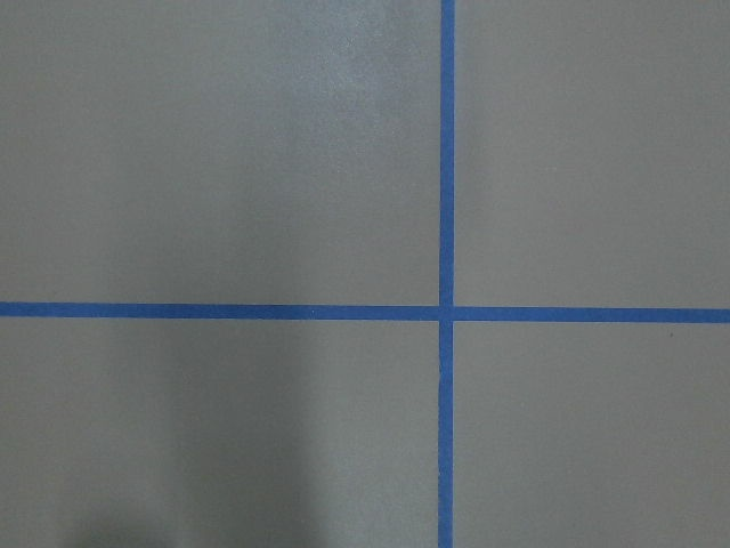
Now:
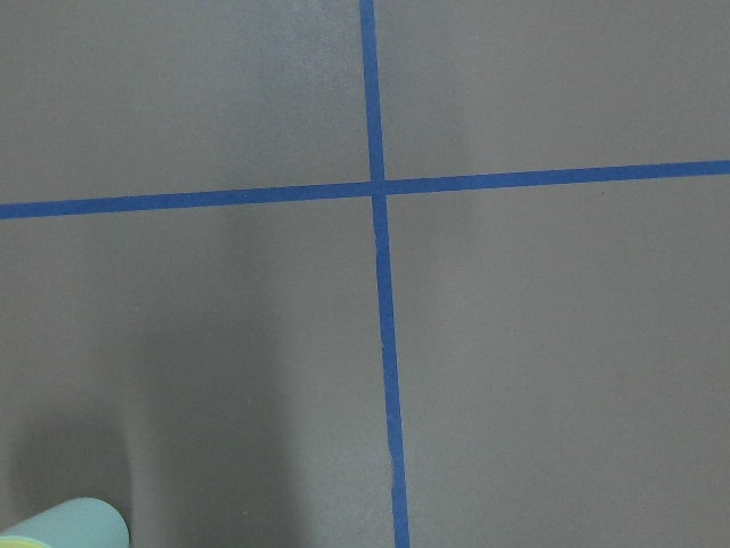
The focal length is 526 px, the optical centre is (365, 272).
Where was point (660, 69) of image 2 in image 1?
out of view
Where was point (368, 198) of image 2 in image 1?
[435, 321]
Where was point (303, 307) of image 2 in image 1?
[362, 427]
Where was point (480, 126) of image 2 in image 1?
[552, 257]
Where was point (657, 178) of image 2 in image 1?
[726, 323]
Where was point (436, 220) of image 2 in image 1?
[501, 349]
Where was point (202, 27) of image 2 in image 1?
[283, 139]
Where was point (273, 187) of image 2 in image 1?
[341, 304]
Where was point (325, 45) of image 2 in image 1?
[404, 165]
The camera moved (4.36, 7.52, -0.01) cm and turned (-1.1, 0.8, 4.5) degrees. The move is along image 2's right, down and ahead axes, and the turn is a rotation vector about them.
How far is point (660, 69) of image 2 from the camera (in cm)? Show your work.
In image 1: out of view, so can't triangulate
Depth by eye ≈ 37.5 cm
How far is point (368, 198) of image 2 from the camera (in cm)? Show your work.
In image 1: (435, 321)
Lens distortion: small
Corrected for the turn = (435, 321) rotated by (1.1, -0.8, -4.5) degrees = (431, 305)
Parallax in y = 305 - 198 = 107 px
Pixels from centre = 305 - 272 = 33 px
Depth = (focal length × move down - pixels from centre × move ahead) / parallax = (526 × 7.52 - 33 × (-0.01)) / 107 = (3955.52 - (-0.33)) / 107 = 3955.85 / 107 = 37.0 cm
